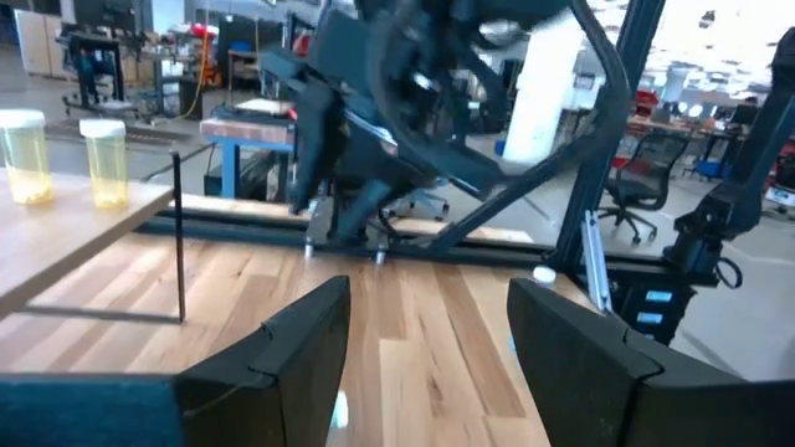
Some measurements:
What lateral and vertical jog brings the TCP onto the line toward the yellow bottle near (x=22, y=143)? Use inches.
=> 10.8 inches left / 0.6 inches up.
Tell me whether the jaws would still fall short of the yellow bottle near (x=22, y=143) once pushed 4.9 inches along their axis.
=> Yes.
